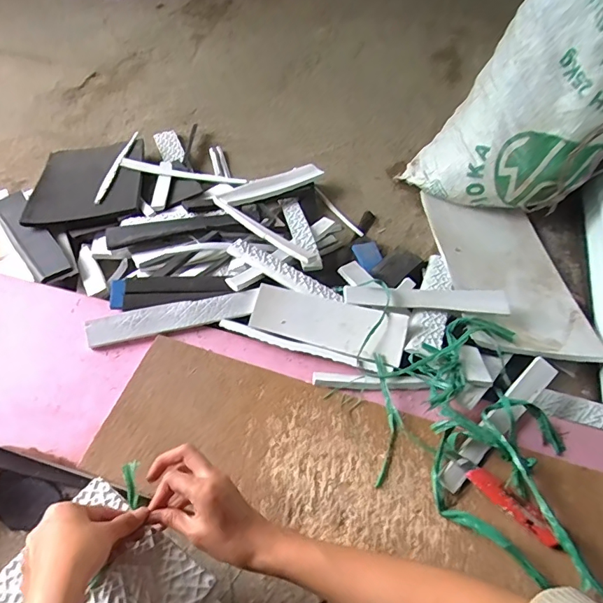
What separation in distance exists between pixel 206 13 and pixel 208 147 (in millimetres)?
839

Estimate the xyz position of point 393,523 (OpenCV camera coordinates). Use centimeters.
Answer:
(11.7, 28.3, 58.9)

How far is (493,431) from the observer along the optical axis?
642 mm

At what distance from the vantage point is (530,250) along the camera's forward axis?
93.9cm

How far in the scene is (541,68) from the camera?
2.863 ft

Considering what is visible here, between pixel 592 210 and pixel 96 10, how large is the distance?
173.6 cm

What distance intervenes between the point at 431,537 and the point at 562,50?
2.822 ft

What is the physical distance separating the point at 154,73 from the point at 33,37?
0.46m

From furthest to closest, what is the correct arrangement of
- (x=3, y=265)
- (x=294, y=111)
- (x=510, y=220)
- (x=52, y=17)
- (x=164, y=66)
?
(x=52, y=17) > (x=164, y=66) > (x=294, y=111) > (x=510, y=220) > (x=3, y=265)

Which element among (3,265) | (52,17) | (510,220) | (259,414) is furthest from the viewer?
(52,17)

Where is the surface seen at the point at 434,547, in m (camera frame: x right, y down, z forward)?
(0.164, 0.305, 0.573)

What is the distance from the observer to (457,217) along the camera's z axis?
3.204 feet

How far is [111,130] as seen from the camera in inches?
46.99

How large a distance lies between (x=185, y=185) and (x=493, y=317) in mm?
673

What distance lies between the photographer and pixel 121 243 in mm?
858

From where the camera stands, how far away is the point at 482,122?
96.3cm

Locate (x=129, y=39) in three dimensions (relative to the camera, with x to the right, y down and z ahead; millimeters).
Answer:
(-569, -867, 1530)

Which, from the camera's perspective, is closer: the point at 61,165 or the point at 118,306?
the point at 118,306

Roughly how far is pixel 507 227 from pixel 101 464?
2.795ft

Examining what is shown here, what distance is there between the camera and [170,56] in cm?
147.0

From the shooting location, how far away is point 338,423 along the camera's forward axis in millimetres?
670

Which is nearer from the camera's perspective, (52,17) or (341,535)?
(341,535)
